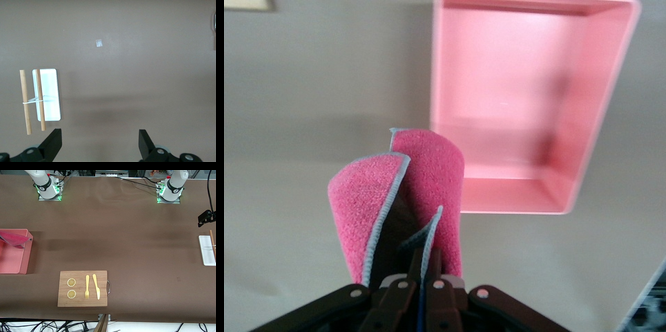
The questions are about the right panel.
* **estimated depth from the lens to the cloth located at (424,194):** 18.2 cm
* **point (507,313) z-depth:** 9.7 cm
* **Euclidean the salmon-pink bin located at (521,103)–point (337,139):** 33.7 cm
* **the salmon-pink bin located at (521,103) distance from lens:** 46.9 cm
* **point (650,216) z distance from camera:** 60.1 cm
